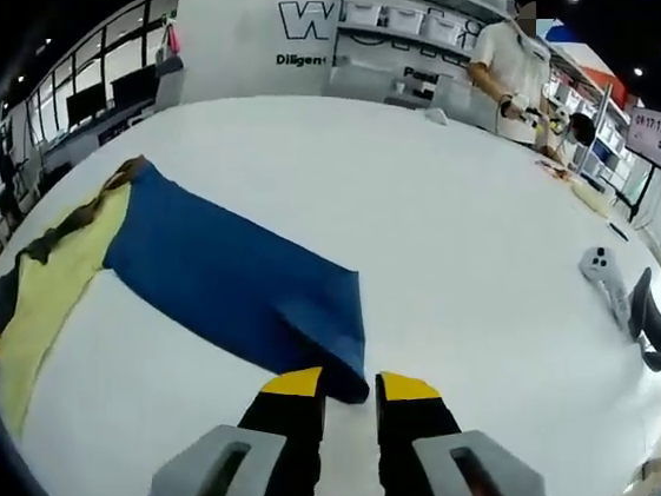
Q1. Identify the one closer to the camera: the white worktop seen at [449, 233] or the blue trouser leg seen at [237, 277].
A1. Between the blue trouser leg seen at [237, 277] and the white worktop seen at [449, 233], the nearer to the camera turns out to be the blue trouser leg.

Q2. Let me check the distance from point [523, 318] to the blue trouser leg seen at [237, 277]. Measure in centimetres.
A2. Taking depth into account, point [523, 318] and the blue trouser leg seen at [237, 277] are 24.8 centimeters apart.

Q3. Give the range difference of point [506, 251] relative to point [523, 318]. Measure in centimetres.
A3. The depth of point [506, 251] exceeds that of point [523, 318] by 6.7 centimeters.

